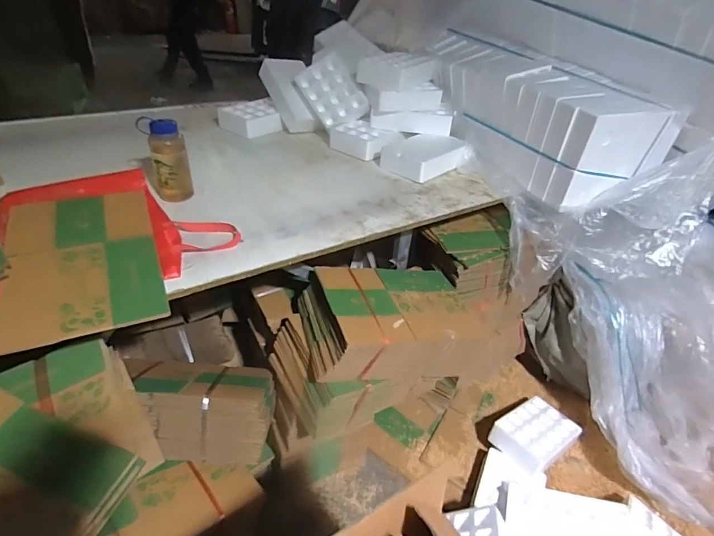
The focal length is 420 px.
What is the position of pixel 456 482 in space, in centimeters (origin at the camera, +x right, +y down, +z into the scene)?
(33.3, 71.5, 140.1)

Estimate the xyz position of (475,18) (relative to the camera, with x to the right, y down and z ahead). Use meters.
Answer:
(0.515, -1.083, 1.826)

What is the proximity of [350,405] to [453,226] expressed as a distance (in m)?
0.701

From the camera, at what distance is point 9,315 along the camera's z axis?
0.817m

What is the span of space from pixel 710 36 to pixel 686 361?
1019 mm

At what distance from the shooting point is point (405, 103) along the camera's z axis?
1.589 metres

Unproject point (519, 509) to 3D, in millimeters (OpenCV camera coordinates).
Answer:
(502, 748, 1295)

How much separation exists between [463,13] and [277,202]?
1309 mm

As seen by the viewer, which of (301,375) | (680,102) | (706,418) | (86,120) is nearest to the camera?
(301,375)

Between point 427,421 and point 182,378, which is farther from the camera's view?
point 427,421

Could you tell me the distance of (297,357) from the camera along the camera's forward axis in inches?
46.60

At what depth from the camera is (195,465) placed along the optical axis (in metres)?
1.051

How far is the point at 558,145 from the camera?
4.227 feet

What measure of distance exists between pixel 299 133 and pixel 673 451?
1.827m

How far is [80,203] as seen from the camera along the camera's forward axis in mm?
1056

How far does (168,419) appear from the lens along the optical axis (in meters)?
1.047

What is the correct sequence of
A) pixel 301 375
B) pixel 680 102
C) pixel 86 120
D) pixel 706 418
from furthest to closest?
pixel 86 120, pixel 706 418, pixel 680 102, pixel 301 375

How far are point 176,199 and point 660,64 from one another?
1.565m

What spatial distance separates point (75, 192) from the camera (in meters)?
1.073

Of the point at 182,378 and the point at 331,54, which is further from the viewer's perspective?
the point at 331,54

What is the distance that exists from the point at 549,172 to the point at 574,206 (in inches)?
5.34

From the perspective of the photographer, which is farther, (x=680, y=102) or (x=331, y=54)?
(x=331, y=54)

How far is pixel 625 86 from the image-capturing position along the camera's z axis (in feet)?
4.818
